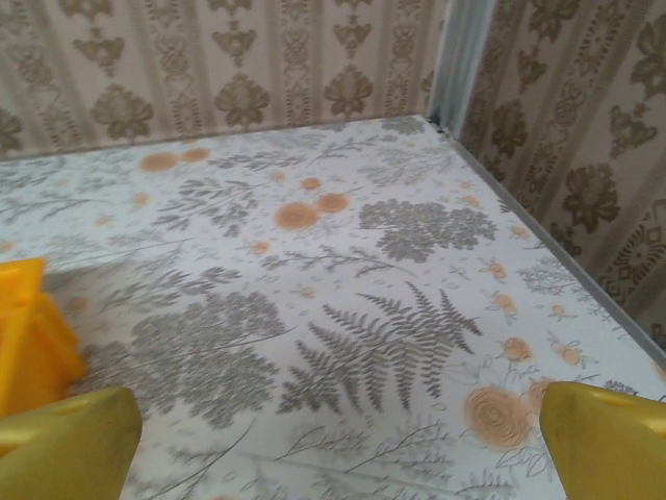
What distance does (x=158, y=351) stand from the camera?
28.1 centimetres

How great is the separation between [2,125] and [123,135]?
12.1 cm

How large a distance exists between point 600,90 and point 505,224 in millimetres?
144

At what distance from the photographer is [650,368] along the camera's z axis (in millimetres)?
285

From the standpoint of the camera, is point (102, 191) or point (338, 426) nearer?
point (338, 426)

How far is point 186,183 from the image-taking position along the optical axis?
42.2 cm

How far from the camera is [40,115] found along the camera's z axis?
0.45 metres

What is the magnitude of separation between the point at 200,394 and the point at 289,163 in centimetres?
27.6

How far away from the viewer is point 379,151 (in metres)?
0.48

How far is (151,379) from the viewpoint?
26.6 cm

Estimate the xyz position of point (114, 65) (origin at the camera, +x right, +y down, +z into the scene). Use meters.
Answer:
(-0.244, -0.203, 0.443)

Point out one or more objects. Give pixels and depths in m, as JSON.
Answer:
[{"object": "orange bin", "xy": [26, 333], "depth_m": 0.200}]

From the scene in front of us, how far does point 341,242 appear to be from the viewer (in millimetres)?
368

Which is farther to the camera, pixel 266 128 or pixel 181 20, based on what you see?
pixel 266 128

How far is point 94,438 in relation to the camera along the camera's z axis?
78 millimetres

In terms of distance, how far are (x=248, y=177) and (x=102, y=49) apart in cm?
20.8

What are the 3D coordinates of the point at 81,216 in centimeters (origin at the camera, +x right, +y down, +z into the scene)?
(-24.0, -3.2, 37.9)

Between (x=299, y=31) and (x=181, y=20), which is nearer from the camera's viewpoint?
(x=181, y=20)
